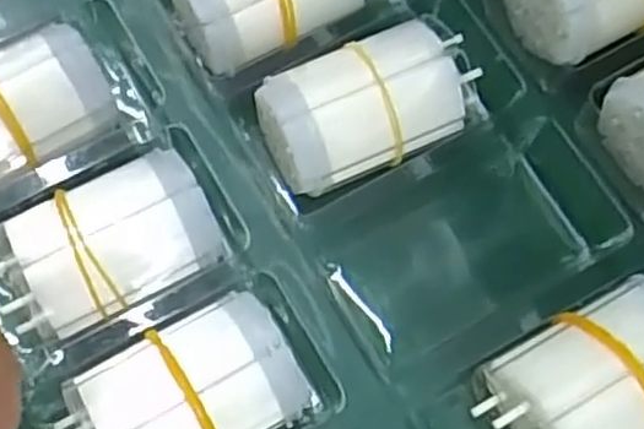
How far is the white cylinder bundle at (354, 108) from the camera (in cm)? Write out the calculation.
Edge pixels: (271, 157), (479, 69)
Physical size ≈ 7.1 cm
Size in the image = √((479 - 271)² + (157 - 69)²) = 226 px
Focal length ≈ 850 px
Distance from the camera = focal length · physical size / size in the image = 850 · 7.1 / 226 = 26.7 cm
